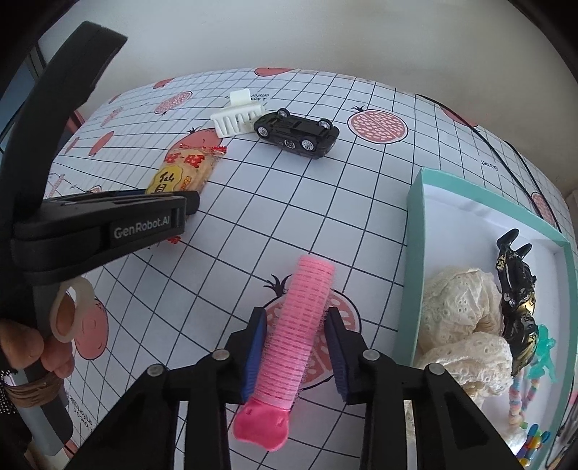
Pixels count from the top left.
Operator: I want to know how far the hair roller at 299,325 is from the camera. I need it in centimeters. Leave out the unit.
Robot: 11.2
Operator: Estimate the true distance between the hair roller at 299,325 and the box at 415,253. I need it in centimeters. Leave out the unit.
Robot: 8.0
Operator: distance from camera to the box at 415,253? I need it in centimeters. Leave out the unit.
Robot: 12.0
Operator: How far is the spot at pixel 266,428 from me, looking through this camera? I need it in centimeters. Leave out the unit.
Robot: 8.9
